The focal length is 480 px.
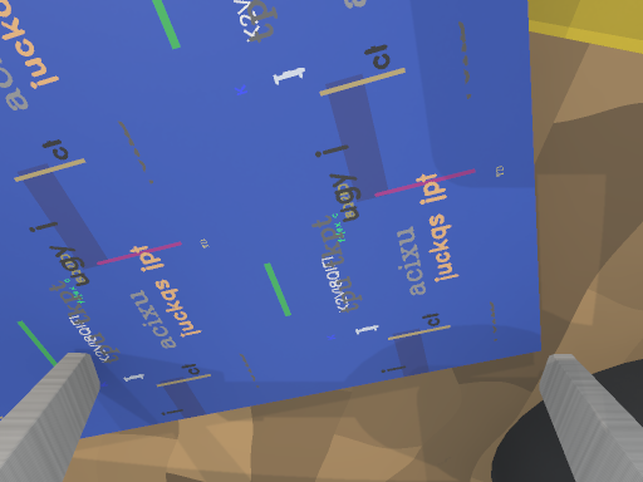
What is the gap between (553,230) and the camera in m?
0.105

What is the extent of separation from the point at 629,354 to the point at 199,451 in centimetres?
12.6

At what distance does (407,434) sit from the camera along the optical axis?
0.144 metres

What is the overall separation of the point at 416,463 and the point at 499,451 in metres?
0.026

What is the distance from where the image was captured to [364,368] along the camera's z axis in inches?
4.32

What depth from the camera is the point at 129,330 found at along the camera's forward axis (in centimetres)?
10.3

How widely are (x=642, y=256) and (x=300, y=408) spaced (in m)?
0.095

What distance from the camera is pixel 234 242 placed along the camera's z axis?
3.58 inches

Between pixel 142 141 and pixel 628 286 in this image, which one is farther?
pixel 628 286

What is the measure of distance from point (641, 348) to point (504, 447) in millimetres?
48

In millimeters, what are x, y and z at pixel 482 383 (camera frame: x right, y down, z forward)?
(45, 39, 131)

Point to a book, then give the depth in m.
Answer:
[261, 197], 0.086 m

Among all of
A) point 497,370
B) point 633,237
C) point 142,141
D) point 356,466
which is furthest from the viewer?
point 356,466

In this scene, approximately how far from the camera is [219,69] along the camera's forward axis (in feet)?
0.242

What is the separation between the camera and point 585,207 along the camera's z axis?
10.2cm

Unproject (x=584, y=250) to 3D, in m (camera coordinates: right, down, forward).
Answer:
(0.059, 0.002, 0.108)

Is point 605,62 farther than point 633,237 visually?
No

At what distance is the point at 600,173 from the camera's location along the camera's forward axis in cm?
9.7
